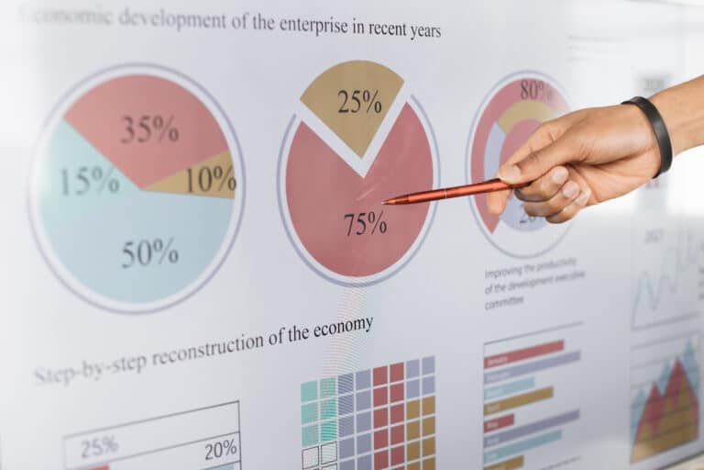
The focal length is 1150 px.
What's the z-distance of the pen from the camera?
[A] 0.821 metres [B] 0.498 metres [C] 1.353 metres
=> A
